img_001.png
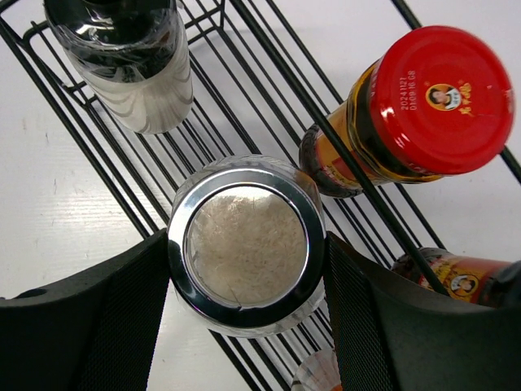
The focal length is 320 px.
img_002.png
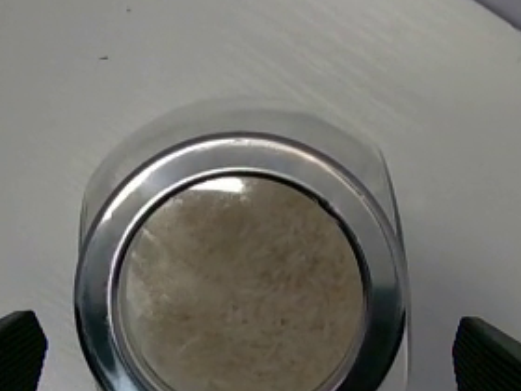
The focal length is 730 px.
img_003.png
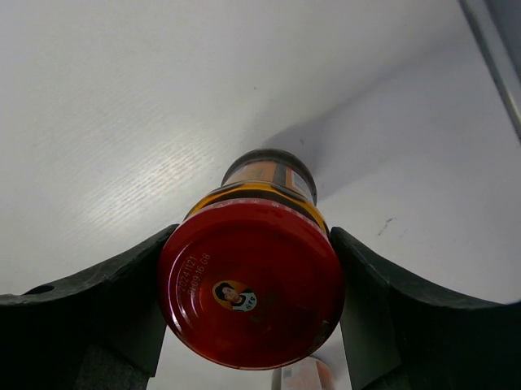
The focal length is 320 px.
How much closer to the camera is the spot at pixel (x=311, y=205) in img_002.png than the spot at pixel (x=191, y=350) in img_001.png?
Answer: 214 millimetres
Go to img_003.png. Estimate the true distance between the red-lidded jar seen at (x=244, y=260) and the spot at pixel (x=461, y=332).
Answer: 71 millimetres
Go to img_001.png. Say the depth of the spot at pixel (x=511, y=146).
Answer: 450 millimetres
